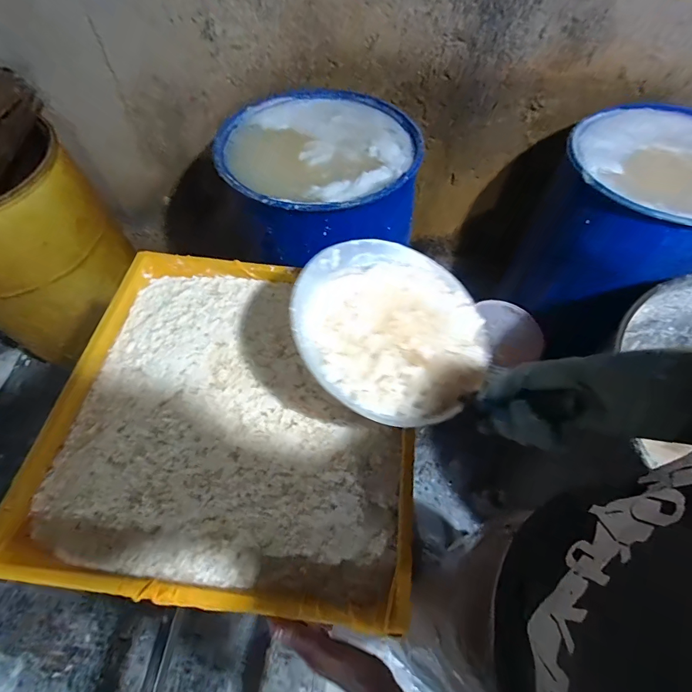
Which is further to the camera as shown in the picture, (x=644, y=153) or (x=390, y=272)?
(x=644, y=153)

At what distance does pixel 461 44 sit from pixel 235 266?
100.0cm

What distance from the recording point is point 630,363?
1.389 feet

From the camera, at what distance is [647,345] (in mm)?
1232

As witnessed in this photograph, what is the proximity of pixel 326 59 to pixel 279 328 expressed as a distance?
0.96m

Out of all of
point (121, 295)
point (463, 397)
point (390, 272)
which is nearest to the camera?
point (463, 397)

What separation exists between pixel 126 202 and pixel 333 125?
98.9 centimetres

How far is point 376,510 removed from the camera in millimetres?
551

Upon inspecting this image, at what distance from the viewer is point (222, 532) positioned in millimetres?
533

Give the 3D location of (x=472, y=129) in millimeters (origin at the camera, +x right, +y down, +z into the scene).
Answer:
(447, -764, 1358)

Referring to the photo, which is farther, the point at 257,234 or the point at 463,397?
the point at 257,234

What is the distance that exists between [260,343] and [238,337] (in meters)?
0.04

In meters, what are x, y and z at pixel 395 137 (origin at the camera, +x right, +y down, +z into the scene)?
(0.141, -0.598, 1.105)

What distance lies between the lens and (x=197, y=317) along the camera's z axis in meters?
0.71

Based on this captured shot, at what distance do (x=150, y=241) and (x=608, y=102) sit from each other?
1.86 meters

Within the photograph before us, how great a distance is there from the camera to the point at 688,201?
1.05 m

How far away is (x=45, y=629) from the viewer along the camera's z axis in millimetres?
1233

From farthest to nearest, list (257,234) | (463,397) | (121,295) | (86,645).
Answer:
(86,645), (257,234), (121,295), (463,397)

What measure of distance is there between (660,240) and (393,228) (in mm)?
707

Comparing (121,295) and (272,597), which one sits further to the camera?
(121,295)

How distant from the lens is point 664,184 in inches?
42.05

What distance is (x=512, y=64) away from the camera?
118.3 cm

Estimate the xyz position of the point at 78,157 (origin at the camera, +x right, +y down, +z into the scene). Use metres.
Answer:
(-0.988, -0.697, 1.421)
